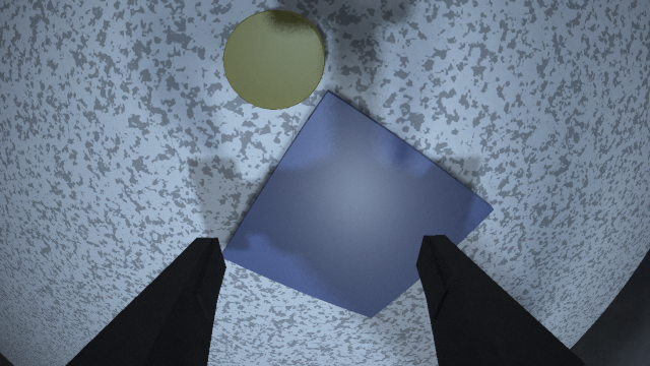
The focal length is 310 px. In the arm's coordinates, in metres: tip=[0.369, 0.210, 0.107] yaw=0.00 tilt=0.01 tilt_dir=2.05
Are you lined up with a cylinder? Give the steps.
Cylinder: at (274, 59)
Going straight down, the gripper lands at: (320, 196)
Error right in the image ≈ -0.014 m
Error up in the image ≈ 0.060 m
Image right, in the arm's axes = (cos(yaw), sin(yaw)) = (cos(0.00), sin(0.00)) = (1.000, 0.000)
Image up, in the arm's axes = (-sin(yaw), cos(yaw)) = (0.000, 1.000)
Move = error right × image right + error up × image up = -0.014 × (1.000, 0.000) + 0.060 × (0.000, 1.000) = (-0.014, 0.060) m
Goal = tip + move = (0.369, 0.210) + (-0.014, 0.060) = (0.355, 0.270) m
Distance to move = √((-0.014)² + 0.060²) = 0.062 m
Lined up (within 0.02 m)? 0.062 ≥ 0.02, so no
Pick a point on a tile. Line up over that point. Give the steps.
Tile: at (350, 211)
Going straight down, the gripper lands at: (320, 196)
Error right in the image ≈ 0.013 m
Error up in the image ≈ -0.009 m
Image right, in the arm's axes = (cos(yaw), sin(yaw)) = (cos(0.00), sin(0.00)) = (1.000, 0.000)
Image up, in the arm's axes = (-sin(yaw), cos(yaw)) = (0.000, 1.000)
Move = error right × image right + error up × image up = 0.013 × (1.000, 0.000) + (-0.009) × (0.000, 1.000) = (0.013, -0.009) m
Goal = tip + move = (0.369, 0.210) + (0.013, -0.009) = (0.382, 0.201) m
Distance to move = √(0.013² + (-0.009)²) = 0.016 m
Already lined up (within 0.02 m)? 0.016 < 0.02, so yes
